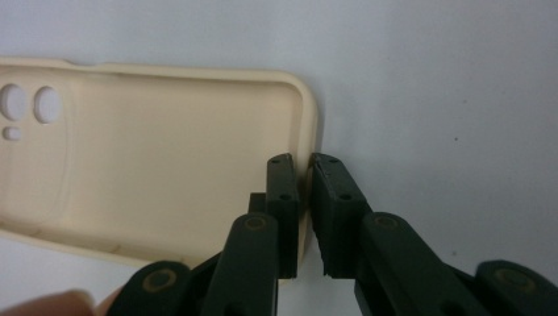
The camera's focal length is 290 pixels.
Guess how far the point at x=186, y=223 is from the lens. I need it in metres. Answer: around 0.119 m
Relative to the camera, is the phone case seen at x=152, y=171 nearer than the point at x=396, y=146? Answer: no
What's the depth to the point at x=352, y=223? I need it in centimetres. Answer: around 6.9 cm
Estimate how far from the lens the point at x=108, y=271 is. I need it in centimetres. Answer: around 13.4 cm
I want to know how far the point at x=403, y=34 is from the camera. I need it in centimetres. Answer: around 10.3 cm
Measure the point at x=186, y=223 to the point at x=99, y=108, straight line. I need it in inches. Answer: around 2.7 in
